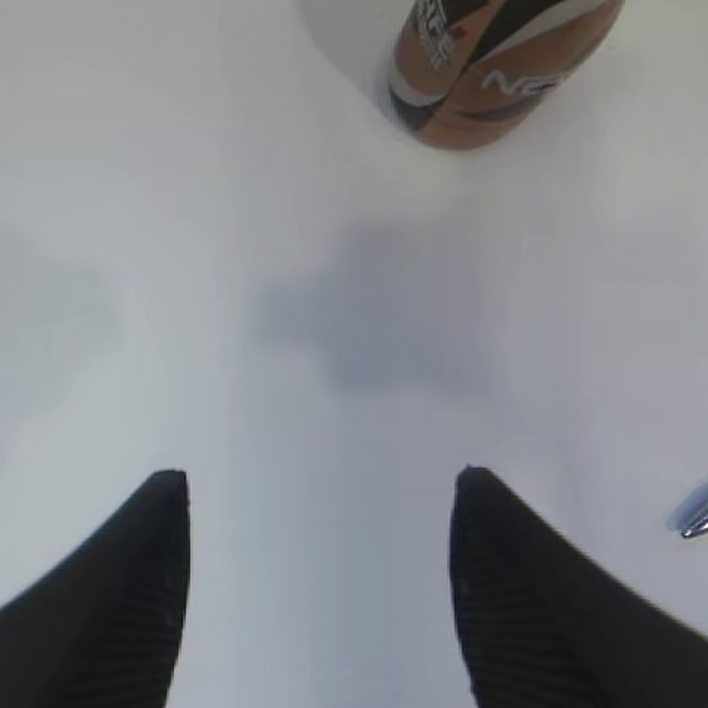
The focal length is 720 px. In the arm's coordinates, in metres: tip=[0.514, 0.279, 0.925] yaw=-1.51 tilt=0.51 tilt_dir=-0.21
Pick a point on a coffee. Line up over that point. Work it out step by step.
Coffee: at (499, 67)
Where the gripper would land: (252, 465)
Error right in the image ≈ 0.069 m
Error up in the image ≈ 0.126 m
Image right, in the arm's axes = (cos(yaw), sin(yaw)) = (cos(-1.51), sin(-1.51)) = (0.061, -0.998)
Image up, in the arm's axes = (-sin(yaw), cos(yaw)) = (0.998, 0.061)
Move = error right · image right + error up · image up = 0.069 · (0.061, -0.998) + 0.126 · (0.998, 0.061) = (0.130, -0.061) m
New position = tip + move = (0.514, 0.279) + (0.130, -0.061) = (0.644, 0.218) m
Distance to move = √(0.130² + (-0.061)²) = 0.144 m
Lined up already (within 0.02 m)? 0.144 ≥ 0.02, so no
